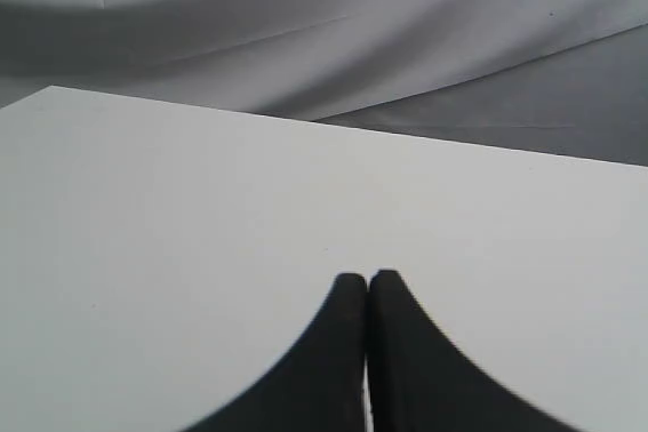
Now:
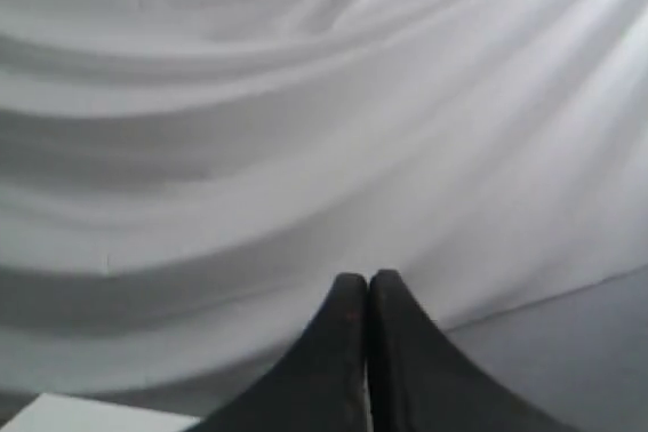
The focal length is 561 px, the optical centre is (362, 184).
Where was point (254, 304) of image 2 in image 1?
[263, 49]
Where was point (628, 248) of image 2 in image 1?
out of view
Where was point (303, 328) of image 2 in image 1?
[317, 77]
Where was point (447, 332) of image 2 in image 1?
[471, 81]
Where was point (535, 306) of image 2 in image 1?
[569, 53]
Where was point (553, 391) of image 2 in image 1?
[576, 146]
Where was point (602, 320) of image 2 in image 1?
[641, 68]
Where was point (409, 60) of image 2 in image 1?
out of view
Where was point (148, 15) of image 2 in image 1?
out of view
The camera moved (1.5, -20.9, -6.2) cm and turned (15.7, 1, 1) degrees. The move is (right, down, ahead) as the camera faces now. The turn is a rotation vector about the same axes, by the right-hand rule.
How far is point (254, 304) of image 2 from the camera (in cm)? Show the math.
Same point in image 1: (263, 49)
Lens distortion: small
Corrected for the turn = (263, 49) rotated by (-15.7, -1, -1) degrees = (255, 207)
Disparity in y = 207 − 304 = -97 px
Pixels from centre = 207 − 184 = 23 px
Depth = (focal length × move down − pixels from centre × move ahead) ÷ disparity = (561 × (-20.9) − 23 × (-6.2)) ÷ (-97) = (-11724.9 − (-142.6)) ÷ (-97) = -11582.3 ÷ (-97) = 119.4 cm
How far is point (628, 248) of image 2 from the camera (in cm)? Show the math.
Same point in image 1: out of view, so can't triangulate
Estimated depth ≈ 112.9 cm
